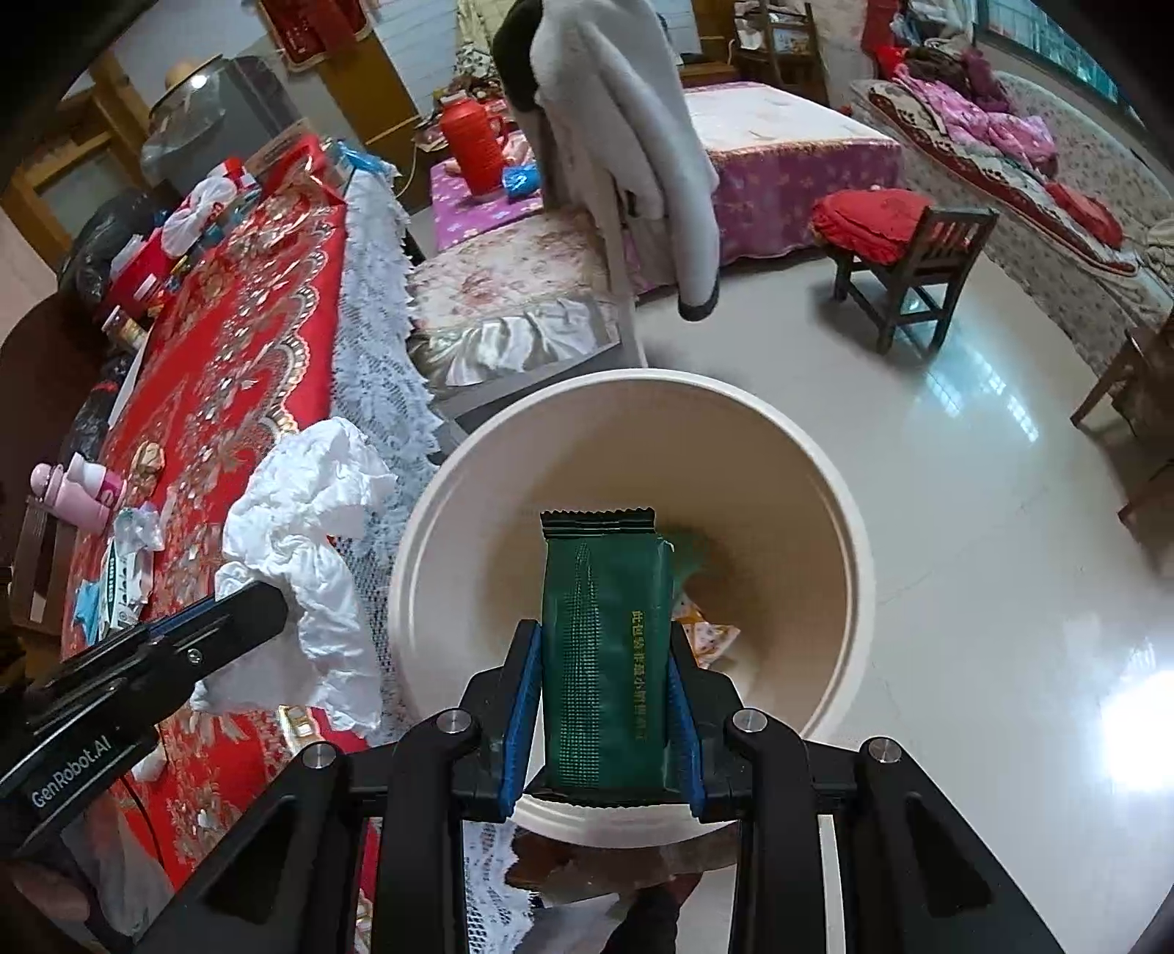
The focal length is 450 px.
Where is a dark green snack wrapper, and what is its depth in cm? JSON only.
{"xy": [609, 568], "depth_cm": 11.3}
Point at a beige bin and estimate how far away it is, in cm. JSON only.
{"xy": [695, 448], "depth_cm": 30.4}
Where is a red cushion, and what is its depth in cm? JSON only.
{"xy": [874, 223], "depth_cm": 75.1}
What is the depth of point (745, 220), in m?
1.07
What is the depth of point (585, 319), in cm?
69.7
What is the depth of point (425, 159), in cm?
172.0
